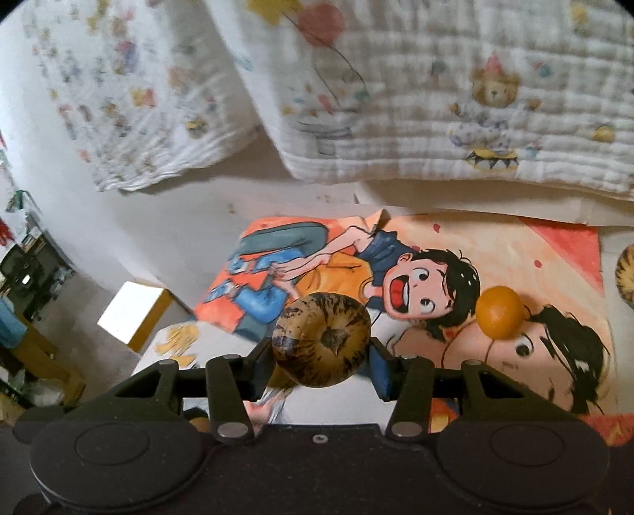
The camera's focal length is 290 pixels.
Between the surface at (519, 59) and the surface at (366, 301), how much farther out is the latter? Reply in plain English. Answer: The gap is 126 millimetres.
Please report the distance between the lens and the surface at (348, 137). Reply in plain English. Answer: About 159 millimetres.
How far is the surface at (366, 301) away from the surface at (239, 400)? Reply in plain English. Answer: About 170 millimetres, straight-line.
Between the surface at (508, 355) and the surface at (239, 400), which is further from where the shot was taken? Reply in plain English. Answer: The surface at (508, 355) is more distant.
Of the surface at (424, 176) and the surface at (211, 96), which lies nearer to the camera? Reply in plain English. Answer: The nearer one is the surface at (424, 176).
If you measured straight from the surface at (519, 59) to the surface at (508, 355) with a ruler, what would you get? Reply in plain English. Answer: About 180 millimetres apart.
